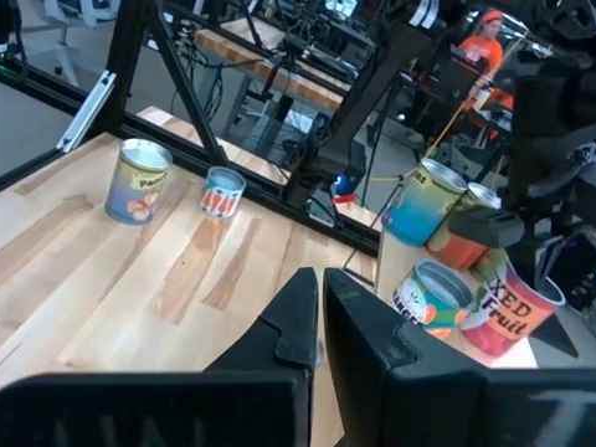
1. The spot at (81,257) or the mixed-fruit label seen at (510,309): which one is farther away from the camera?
The spot at (81,257)
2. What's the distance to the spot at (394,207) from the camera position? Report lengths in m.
0.536 m
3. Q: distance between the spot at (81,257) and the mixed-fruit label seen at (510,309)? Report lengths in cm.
45.6 cm
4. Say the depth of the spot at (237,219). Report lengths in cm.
67.9 cm
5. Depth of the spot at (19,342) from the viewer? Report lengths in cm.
36.3 cm
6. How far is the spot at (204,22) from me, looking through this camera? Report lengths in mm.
1650 mm
